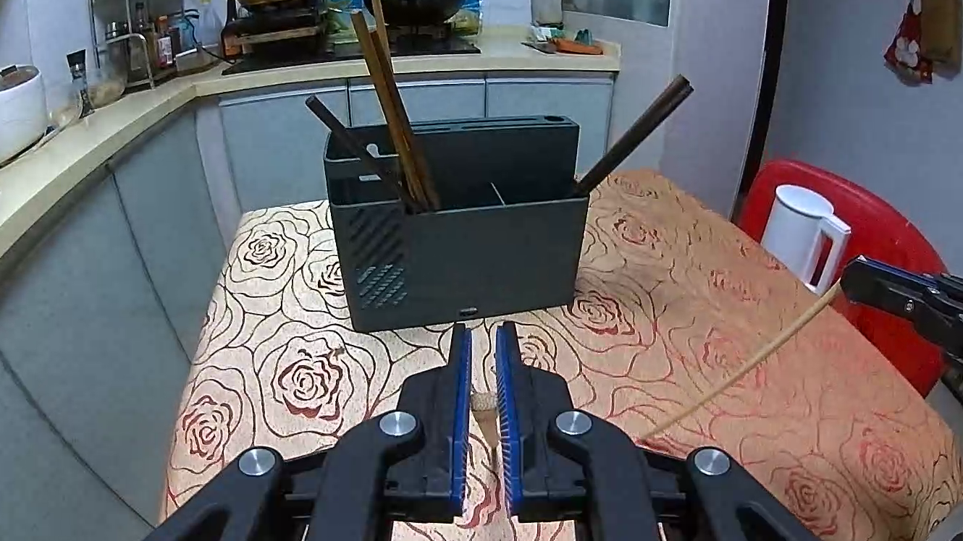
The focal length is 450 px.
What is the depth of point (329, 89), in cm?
108.0
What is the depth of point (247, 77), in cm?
101.3
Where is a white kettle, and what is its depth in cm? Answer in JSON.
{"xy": [801, 217], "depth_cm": 67.3}
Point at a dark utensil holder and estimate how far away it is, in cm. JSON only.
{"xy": [499, 246], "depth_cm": 36.7}
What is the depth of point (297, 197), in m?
1.211
